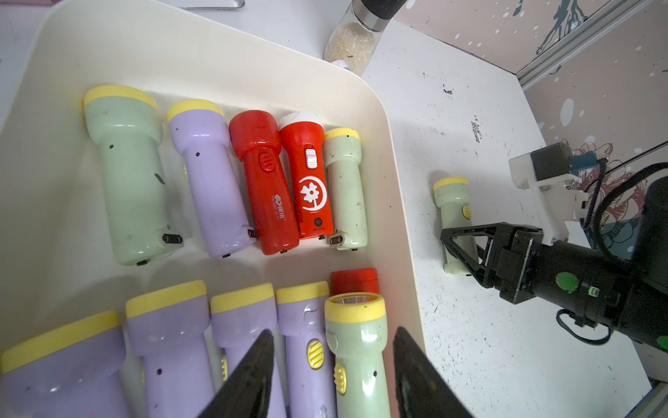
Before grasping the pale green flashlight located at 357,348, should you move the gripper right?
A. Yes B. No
A
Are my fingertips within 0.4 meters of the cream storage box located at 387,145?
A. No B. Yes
B
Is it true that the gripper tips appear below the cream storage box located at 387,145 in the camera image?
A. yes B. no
A
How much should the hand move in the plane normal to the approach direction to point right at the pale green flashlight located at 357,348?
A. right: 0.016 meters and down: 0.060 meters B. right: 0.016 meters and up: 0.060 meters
A
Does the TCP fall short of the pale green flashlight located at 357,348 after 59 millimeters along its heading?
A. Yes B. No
B
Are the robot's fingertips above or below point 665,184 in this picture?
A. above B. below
B
